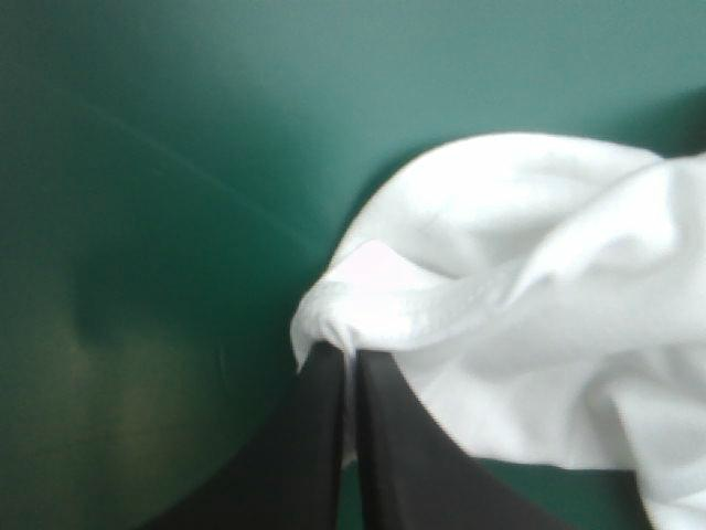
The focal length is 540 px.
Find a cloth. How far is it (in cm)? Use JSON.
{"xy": [525, 269], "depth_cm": 12.3}
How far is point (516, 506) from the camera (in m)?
0.063
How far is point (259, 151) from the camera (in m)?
0.129
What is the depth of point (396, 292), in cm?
12.6
